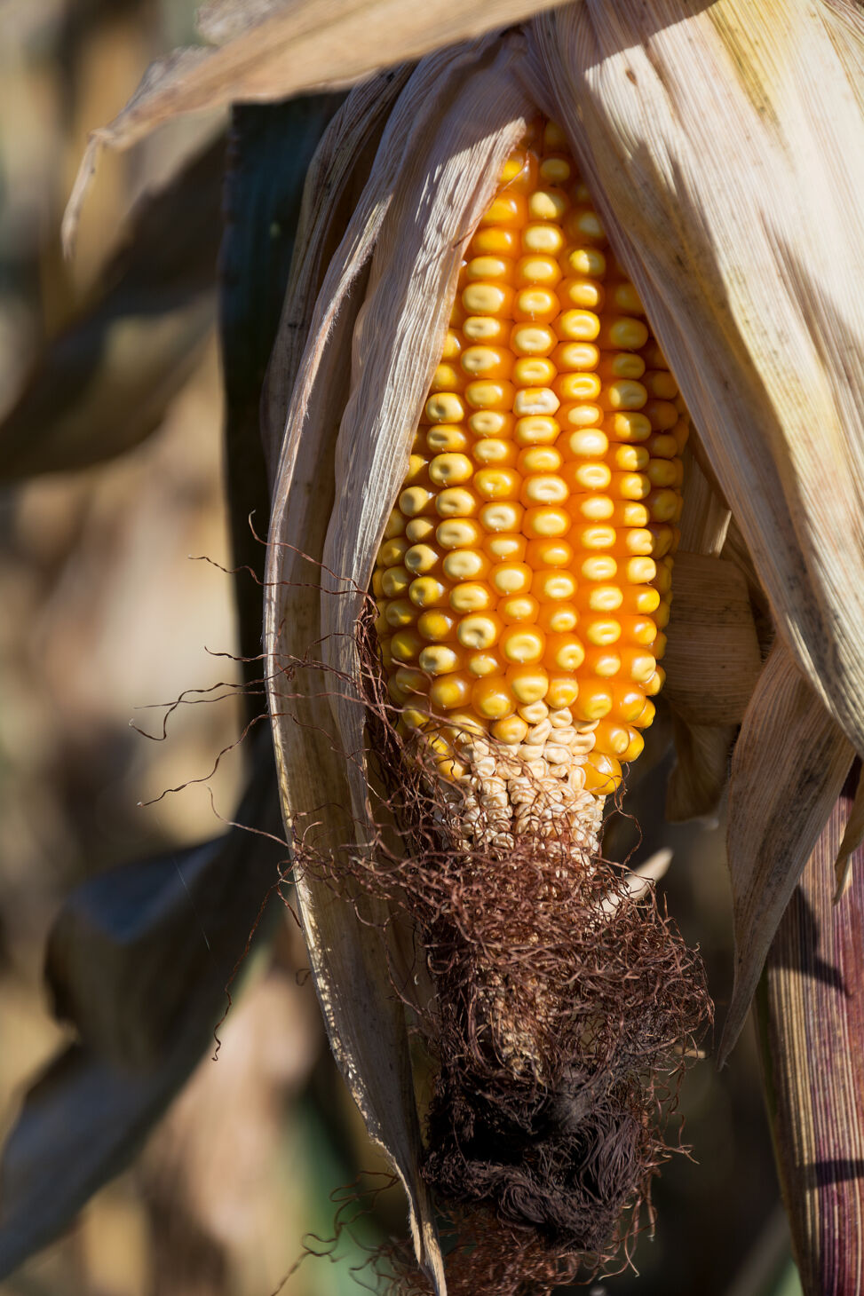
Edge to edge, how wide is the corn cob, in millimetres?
Approx. 44mm.
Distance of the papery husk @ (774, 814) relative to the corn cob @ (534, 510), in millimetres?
Approx. 69mm.
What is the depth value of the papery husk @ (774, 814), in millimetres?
Approx. 209mm.
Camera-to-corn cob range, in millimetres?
Approx. 190mm.
